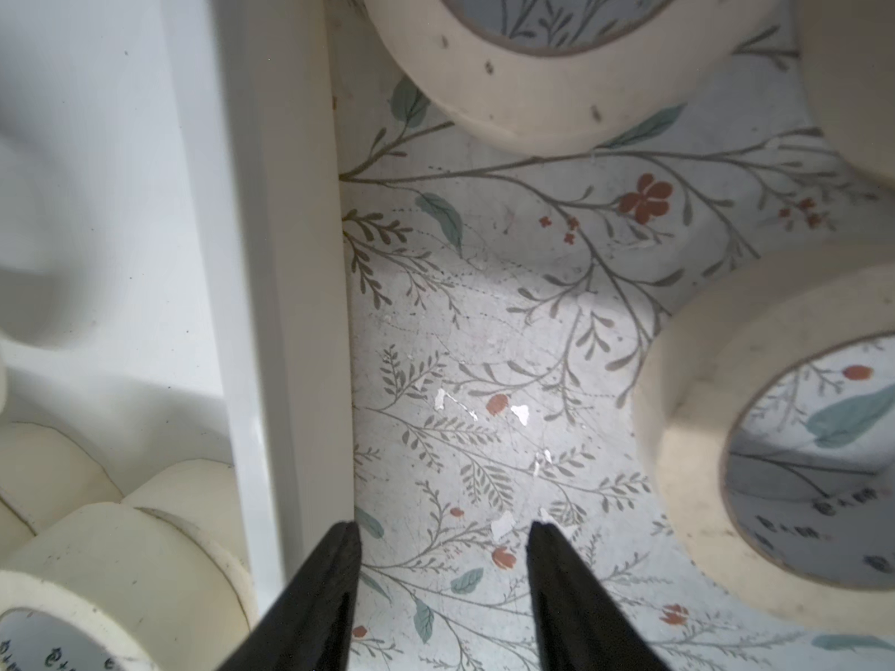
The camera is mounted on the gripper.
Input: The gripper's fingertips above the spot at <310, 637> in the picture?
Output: yes
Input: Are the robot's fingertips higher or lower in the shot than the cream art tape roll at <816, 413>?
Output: lower
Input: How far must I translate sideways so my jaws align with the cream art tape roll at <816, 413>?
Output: 136 mm right
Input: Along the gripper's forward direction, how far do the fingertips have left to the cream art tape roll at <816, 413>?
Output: ~51 mm
